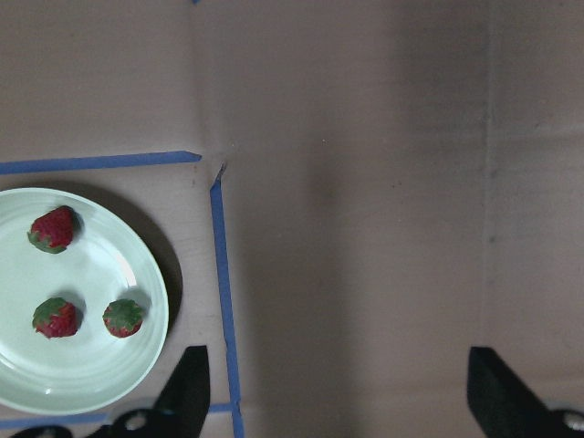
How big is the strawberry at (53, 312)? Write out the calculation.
True size ≈ 3.3 cm
Endpoints: (52, 297), (55, 337)
Size in the image = √((55 - 52)² + (337 - 297)²) = 40 px
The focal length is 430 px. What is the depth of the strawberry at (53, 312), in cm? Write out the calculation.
Distance = focal length × true size / size in the image = 430 × 3.3 / 40 = 35.5 cm
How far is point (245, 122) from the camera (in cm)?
35.1
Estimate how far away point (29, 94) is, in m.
0.34
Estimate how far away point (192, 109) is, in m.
0.35
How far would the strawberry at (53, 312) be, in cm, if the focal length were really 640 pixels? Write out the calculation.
Distance = focal length × true size / size in the image = 640 × 3.3 / 40 = 52.8 cm
